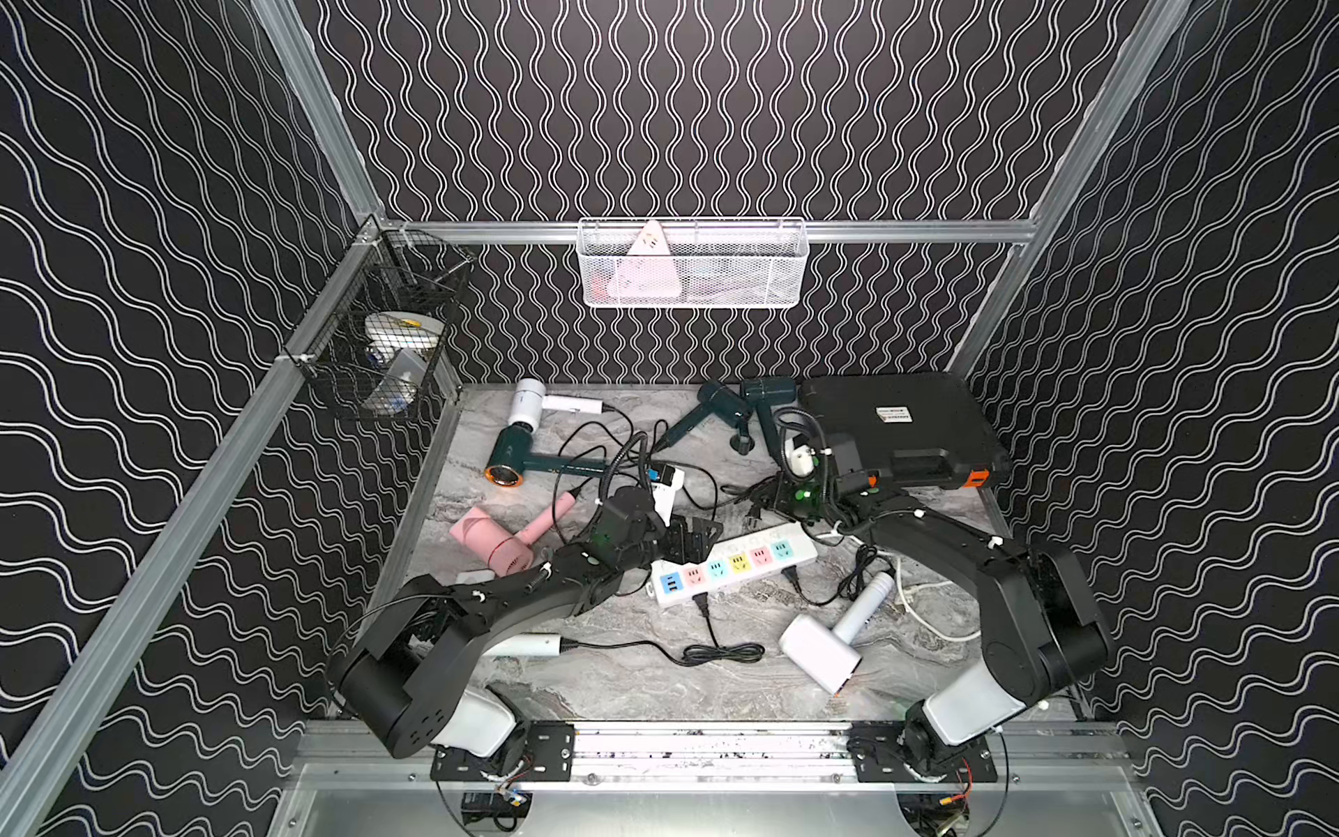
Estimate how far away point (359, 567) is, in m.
0.920
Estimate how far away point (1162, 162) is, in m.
0.714
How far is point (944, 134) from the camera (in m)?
0.846
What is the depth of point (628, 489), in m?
0.706
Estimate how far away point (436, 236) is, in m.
0.939
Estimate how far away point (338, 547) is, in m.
0.856
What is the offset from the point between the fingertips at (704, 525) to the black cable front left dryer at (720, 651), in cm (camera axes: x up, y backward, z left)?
-19.8, 2.3, -2.3
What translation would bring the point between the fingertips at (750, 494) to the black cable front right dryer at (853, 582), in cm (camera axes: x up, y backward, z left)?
-15.5, -0.5, -18.4
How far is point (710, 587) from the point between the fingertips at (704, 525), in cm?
12.4
